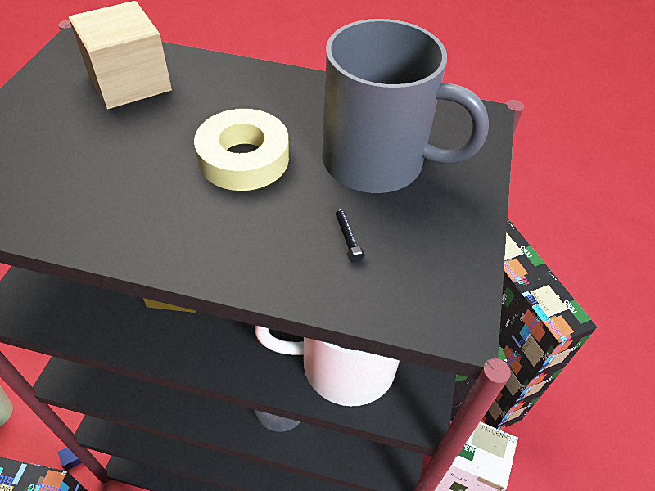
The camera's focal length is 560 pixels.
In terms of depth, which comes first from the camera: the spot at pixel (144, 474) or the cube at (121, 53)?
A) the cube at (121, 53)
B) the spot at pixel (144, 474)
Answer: A) the cube at (121, 53)
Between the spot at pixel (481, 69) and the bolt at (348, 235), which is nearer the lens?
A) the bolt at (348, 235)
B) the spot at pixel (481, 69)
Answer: A) the bolt at (348, 235)
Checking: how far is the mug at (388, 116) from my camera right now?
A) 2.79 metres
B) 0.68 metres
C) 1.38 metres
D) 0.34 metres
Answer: D) 0.34 metres
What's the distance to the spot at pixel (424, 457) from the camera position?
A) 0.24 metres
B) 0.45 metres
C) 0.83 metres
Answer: C) 0.83 metres
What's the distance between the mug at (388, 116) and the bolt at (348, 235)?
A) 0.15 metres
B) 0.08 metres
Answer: B) 0.08 metres
